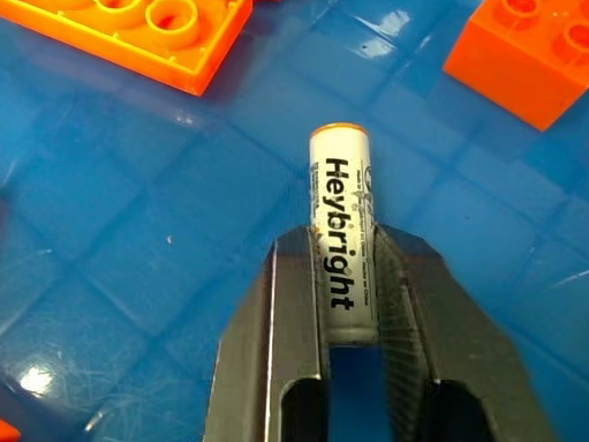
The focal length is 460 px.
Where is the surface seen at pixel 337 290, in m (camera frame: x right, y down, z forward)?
(0.009, 0.014, 0.093)

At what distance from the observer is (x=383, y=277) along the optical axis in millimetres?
89

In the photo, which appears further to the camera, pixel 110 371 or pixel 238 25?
pixel 238 25

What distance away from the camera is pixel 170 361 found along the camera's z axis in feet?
0.324

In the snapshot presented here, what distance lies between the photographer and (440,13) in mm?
149

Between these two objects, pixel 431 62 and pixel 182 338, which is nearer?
pixel 182 338

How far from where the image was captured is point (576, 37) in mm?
120

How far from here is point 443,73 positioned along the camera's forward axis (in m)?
0.140

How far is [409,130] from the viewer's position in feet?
0.430

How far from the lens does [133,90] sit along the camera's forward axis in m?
0.125

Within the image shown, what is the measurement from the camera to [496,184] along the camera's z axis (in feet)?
0.417

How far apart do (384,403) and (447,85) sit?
0.093 meters

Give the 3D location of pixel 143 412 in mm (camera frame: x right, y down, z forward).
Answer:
(-32, 40, 94)

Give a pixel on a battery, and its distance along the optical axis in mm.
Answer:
[340,232], 98 mm

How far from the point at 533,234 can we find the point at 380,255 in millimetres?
55

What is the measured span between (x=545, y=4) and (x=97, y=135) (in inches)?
4.92

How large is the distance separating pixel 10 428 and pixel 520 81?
0.149 meters
